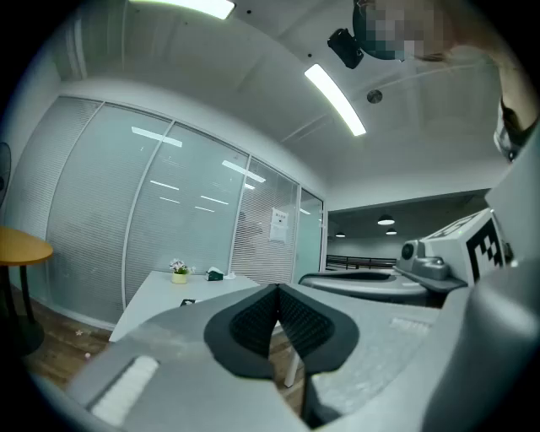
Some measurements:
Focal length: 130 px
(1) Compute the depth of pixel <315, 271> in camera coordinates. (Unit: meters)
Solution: About 2.324m
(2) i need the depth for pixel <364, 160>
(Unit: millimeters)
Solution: About 2240mm
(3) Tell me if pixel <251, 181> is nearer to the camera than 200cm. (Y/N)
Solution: Y
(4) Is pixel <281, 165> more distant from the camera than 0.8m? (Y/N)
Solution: Y
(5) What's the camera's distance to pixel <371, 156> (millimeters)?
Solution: About 2112mm
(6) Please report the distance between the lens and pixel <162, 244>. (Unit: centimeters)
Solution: About 94.1cm
